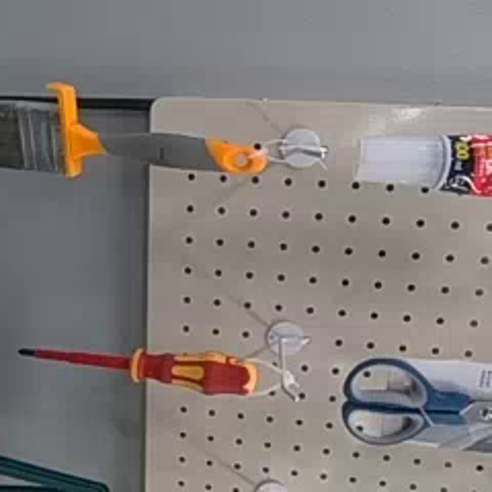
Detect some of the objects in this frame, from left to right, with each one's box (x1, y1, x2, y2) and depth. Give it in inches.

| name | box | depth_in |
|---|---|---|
| red yellow screwdriver | [18, 348, 258, 396] | 13.4 |
| white hook | [258, 129, 330, 168] | 15.0 |
| white hook | [266, 322, 310, 402] | 16.3 |

